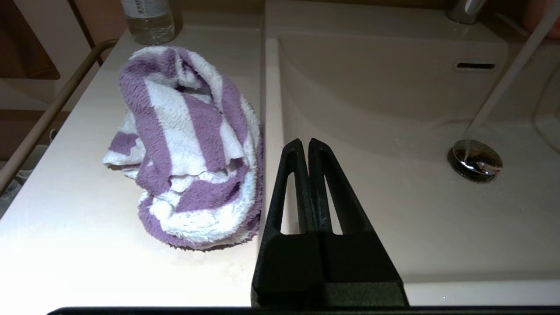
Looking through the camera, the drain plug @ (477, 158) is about 35 cm away.
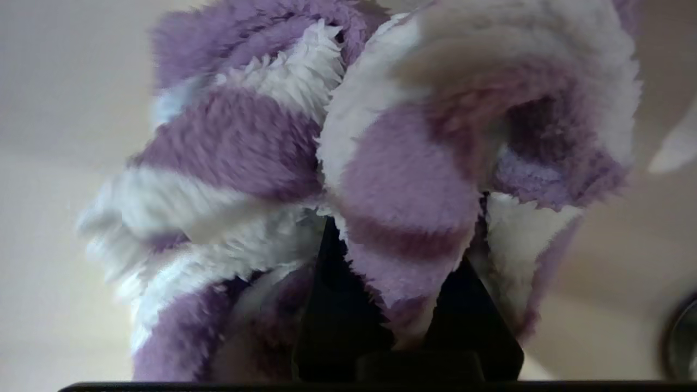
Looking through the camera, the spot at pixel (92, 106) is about 12 cm away.
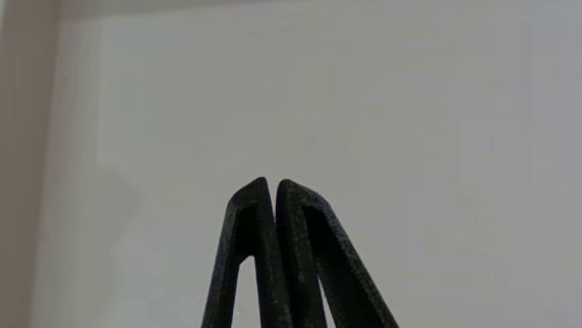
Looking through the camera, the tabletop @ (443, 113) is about 31 cm away.
